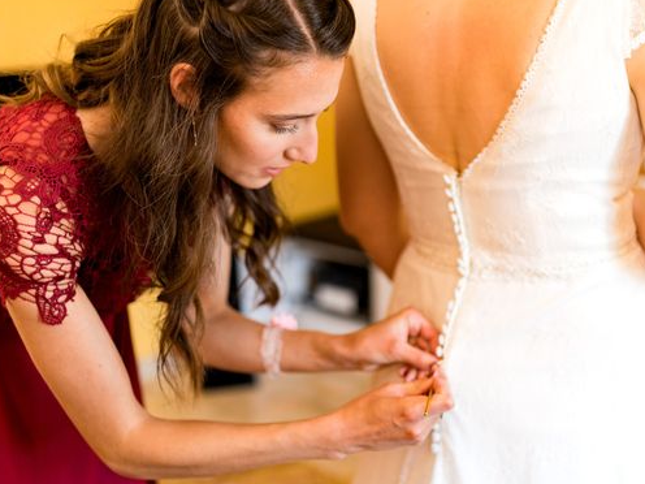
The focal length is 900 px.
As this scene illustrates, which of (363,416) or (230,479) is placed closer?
(363,416)

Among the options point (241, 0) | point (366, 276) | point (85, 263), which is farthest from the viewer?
point (366, 276)

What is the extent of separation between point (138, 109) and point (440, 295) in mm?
460

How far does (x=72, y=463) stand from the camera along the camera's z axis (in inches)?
50.3

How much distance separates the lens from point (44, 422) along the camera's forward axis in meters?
1.26

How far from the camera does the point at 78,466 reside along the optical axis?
4.21 feet

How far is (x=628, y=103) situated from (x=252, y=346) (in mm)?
671

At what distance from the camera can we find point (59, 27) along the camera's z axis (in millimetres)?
3159

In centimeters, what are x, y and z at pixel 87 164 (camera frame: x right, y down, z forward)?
(-28, -9, 107)

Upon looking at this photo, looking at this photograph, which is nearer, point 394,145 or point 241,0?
point 241,0

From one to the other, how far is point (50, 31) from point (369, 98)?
2261 mm

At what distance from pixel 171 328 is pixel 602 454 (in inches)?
22.4

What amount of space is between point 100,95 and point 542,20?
21.0 inches

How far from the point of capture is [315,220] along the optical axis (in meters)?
3.81

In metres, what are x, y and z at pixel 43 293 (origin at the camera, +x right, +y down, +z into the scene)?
(-0.31, 0.06, 1.02)

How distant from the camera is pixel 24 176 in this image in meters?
1.02

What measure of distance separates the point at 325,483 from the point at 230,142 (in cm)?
187

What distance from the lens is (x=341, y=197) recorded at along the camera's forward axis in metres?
1.40

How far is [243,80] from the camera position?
988 mm

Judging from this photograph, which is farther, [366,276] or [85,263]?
[366,276]

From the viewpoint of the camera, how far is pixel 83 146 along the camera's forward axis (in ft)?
3.56

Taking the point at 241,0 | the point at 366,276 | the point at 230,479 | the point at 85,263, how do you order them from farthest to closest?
1. the point at 366,276
2. the point at 230,479
3. the point at 85,263
4. the point at 241,0

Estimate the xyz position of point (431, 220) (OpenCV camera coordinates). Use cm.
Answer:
(15, -3, 120)
